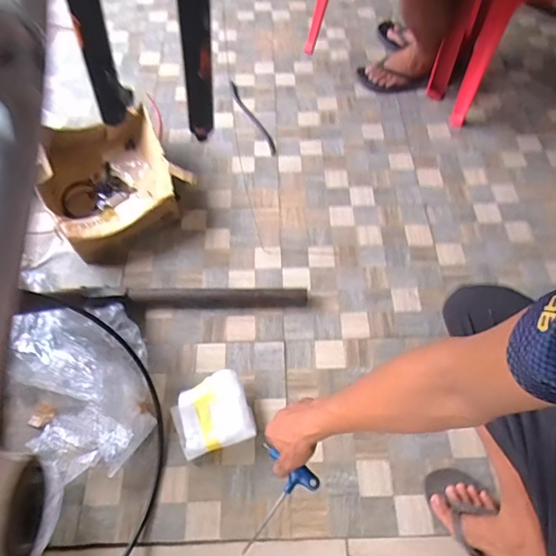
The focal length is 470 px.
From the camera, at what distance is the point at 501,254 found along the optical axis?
3.964 feet

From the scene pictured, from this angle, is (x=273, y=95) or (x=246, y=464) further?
(x=273, y=95)

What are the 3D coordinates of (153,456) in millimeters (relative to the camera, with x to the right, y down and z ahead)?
(-248, 356, 935)

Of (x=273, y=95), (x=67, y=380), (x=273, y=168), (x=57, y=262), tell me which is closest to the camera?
(x=67, y=380)

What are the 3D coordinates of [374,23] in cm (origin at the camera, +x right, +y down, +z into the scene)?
(36.4, -95.8, 176.5)

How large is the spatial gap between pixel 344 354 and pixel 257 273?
299mm

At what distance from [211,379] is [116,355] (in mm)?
200

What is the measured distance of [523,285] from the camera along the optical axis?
1.17 m

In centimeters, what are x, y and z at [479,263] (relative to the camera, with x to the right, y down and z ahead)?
(51.4, -3.8, 119.4)

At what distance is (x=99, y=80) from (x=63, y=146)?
23.55 inches

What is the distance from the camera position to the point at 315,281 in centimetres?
116.5

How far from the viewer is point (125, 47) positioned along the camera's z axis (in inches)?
65.84

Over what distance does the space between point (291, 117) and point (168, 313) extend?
0.76 metres

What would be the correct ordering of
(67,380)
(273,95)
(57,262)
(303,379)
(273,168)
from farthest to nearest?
1. (273,95)
2. (273,168)
3. (57,262)
4. (303,379)
5. (67,380)

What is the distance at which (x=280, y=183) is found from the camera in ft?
4.41

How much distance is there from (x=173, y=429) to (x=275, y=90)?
1.14 meters

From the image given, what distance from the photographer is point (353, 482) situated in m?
0.91

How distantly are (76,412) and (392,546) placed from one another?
68.3cm

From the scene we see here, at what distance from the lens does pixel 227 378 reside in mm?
987

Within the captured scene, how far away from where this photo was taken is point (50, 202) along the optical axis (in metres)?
1.24

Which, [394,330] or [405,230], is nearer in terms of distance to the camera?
[394,330]

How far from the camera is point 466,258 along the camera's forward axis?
1202 millimetres

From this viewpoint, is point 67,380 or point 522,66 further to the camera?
point 522,66
